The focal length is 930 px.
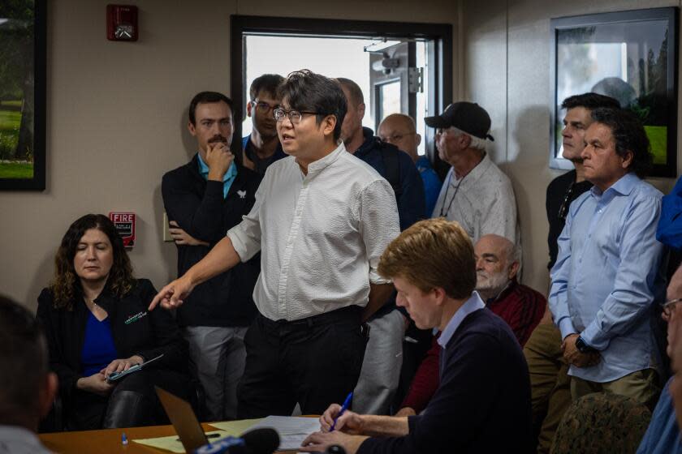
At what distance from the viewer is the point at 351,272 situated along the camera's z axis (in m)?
3.04

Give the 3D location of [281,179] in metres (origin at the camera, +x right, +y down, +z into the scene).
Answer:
(-0.20, -0.16, 3.17)

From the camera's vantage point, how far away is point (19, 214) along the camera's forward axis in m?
4.37

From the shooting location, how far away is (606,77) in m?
3.90

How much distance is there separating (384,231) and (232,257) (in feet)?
1.87

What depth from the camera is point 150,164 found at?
4.54 m

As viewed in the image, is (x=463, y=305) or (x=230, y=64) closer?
(x=463, y=305)

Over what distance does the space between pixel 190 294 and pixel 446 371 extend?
7.05 ft

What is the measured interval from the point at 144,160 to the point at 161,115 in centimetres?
24

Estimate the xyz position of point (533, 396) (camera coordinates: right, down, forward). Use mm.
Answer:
(793, 699, 3836)

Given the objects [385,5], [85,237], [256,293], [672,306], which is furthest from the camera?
[385,5]

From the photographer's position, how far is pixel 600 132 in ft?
11.1

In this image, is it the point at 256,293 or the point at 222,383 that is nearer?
the point at 256,293

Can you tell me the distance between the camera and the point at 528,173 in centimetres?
448

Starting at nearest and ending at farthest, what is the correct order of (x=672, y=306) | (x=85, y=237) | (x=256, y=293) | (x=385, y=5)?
(x=672, y=306), (x=256, y=293), (x=85, y=237), (x=385, y=5)

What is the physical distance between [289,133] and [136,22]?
1.79m

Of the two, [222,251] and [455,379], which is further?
[222,251]

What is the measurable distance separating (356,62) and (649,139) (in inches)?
99.1

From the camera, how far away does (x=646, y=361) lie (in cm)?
326

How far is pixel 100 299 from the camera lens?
3906 millimetres

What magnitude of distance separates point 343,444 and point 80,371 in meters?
1.91

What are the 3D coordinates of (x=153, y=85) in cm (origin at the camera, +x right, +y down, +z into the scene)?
(-91, -69, 452)

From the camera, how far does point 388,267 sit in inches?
92.6
